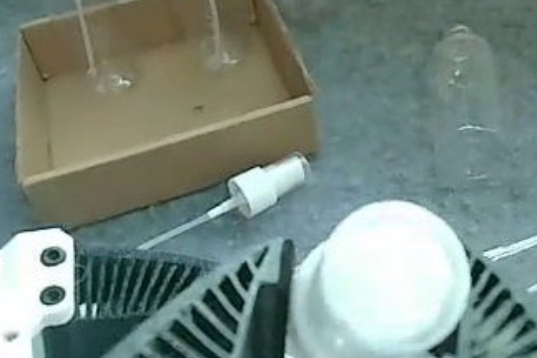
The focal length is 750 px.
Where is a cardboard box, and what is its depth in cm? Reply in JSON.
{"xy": [208, 134], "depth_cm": 38.5}
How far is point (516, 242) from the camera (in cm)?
37.0
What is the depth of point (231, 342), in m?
0.102
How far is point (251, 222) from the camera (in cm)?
39.1
